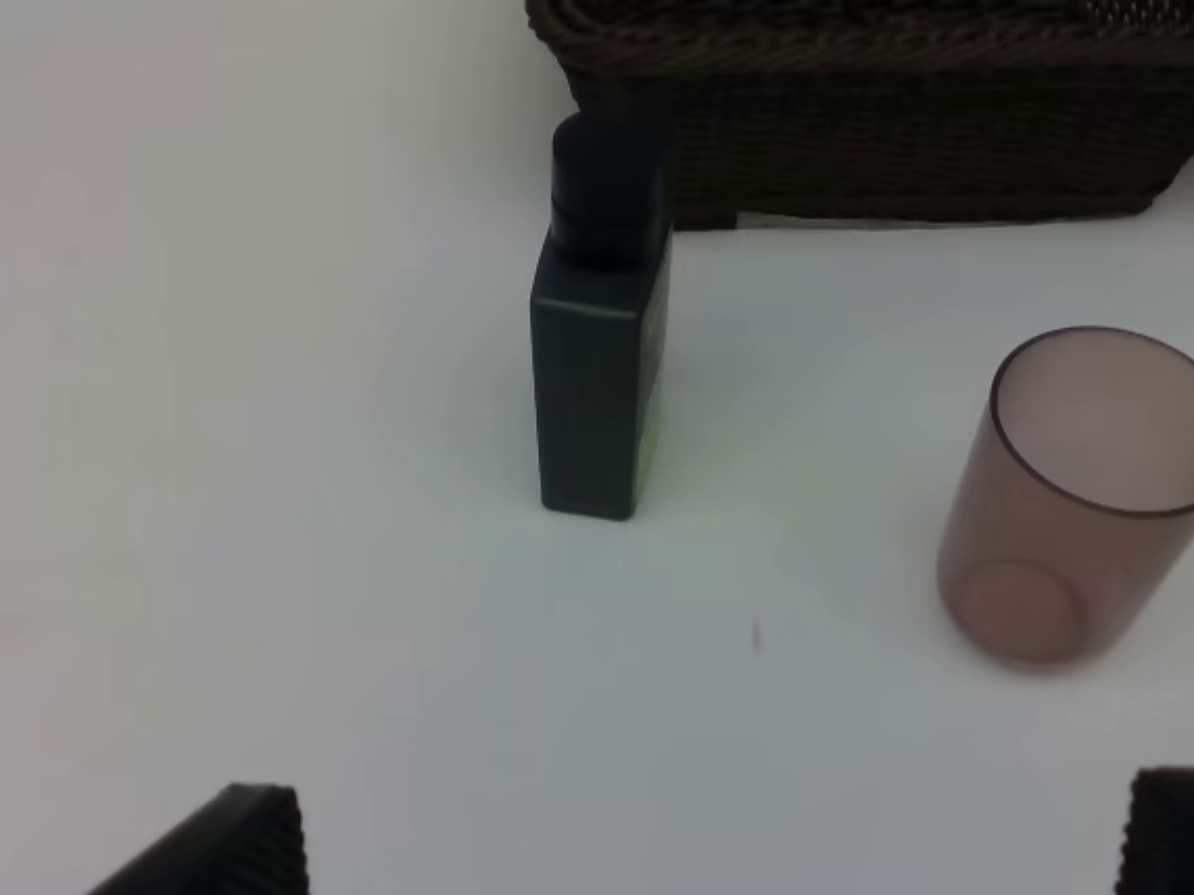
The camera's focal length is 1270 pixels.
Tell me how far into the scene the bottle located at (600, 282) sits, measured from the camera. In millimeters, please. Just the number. 369
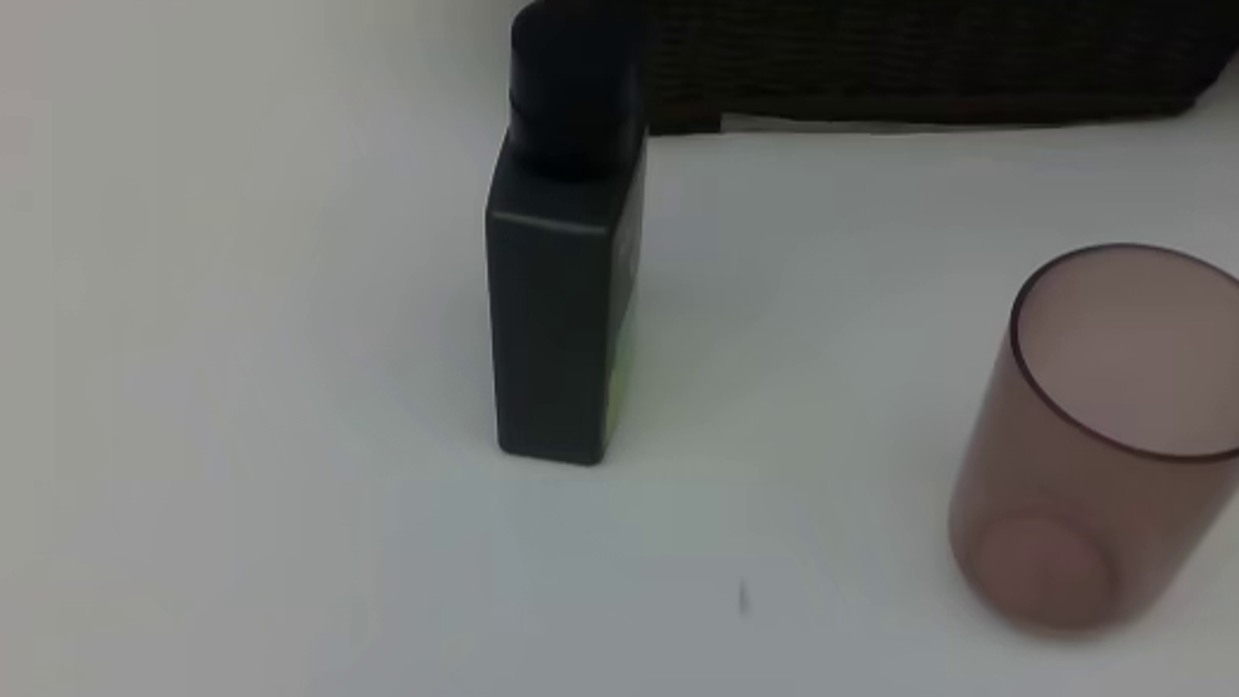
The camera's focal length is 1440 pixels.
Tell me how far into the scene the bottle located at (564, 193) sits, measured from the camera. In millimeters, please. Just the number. 368
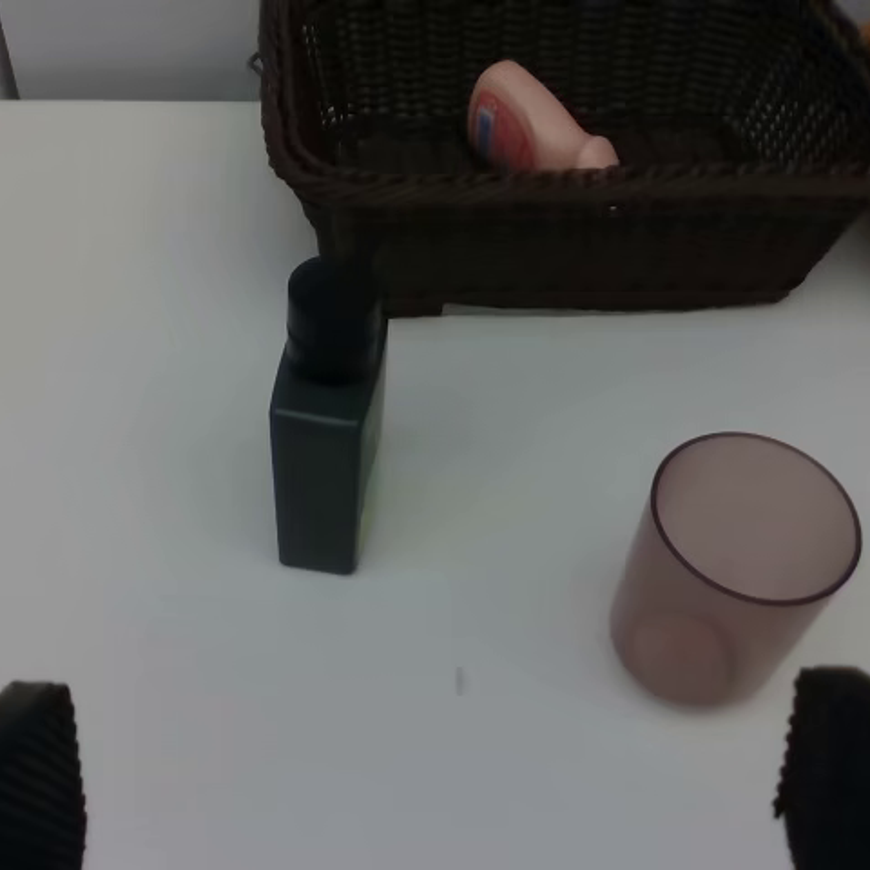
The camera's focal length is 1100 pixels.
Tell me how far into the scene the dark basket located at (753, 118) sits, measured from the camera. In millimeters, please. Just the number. 642
